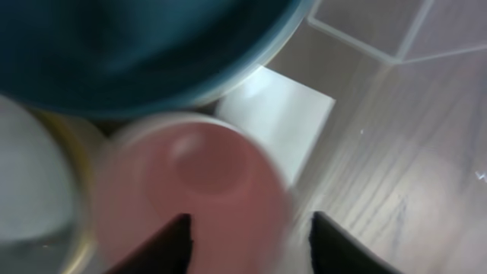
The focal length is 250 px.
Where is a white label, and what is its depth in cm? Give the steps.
Pixel: (278, 114)
Opposite edges: (223, 98), (314, 143)
Size in the image = sqrt((314 - 223)^2 + (143 - 98)^2) = 102 px
Physical size: about 7.3 cm
Distance from the camera = focal length * physical size / size in the image = 250 * 7.3 / 102 = 17.9 cm
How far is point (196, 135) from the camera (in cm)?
16.3
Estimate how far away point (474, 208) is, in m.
0.178
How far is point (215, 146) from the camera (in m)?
0.165
